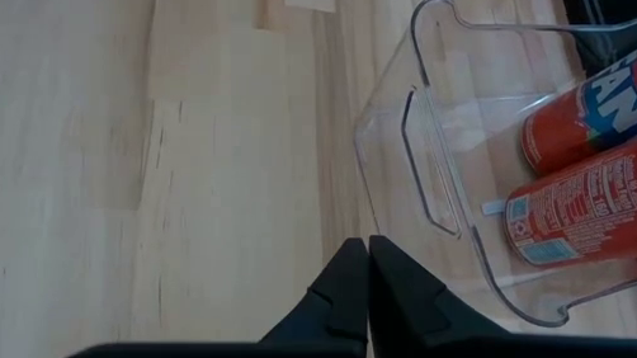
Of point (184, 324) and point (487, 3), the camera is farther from point (487, 3).
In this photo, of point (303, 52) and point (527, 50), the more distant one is point (527, 50).
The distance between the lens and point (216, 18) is 30.0 centimetres.
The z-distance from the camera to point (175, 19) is 29.0 centimetres.
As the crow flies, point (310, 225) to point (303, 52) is 13.3 centimetres.
